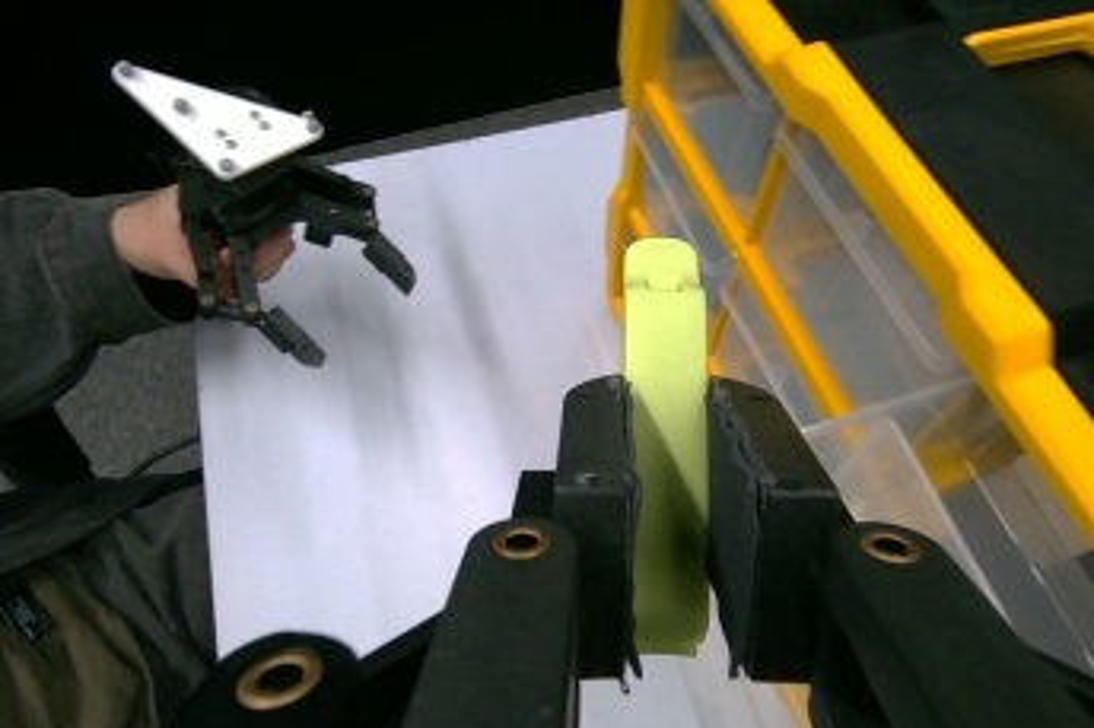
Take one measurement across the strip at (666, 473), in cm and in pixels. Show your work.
Real size ≈ 5.7 cm
Edge pixels: (666, 240), (666, 653)
Apparent size = 653 − 240 = 413 px
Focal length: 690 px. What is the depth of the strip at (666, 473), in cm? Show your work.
Depth = focal length × real size / apparent size = 690 × 5.7 / 413 = 9.5 cm
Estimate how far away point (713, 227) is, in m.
0.342
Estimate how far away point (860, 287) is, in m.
0.250
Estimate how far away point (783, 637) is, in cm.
7.2
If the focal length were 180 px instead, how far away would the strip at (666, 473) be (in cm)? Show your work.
Depth = focal length × real size / apparent size = 180 × 5.7 / 413 = 2.5 cm
